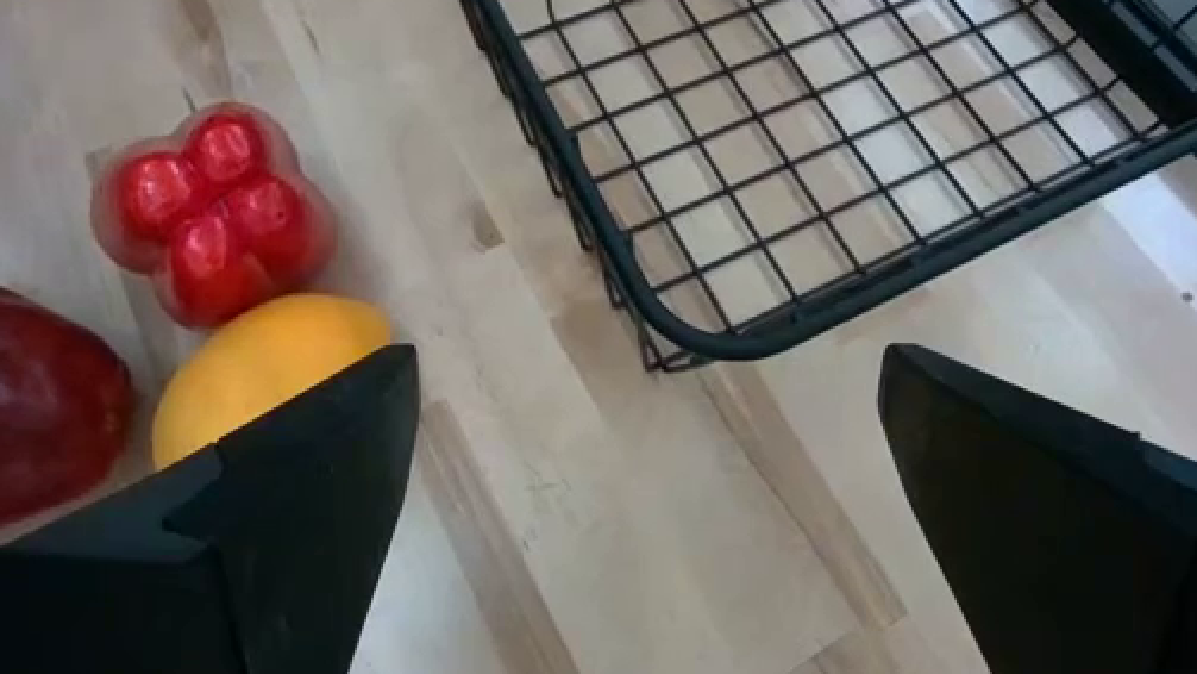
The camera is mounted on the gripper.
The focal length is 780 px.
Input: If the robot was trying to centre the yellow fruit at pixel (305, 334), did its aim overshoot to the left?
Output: no
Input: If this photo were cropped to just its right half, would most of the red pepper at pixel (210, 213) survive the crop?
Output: no
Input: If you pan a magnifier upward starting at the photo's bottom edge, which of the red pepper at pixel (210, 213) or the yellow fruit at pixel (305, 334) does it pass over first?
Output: the yellow fruit
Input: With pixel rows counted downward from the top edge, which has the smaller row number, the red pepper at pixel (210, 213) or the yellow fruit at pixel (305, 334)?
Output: the red pepper
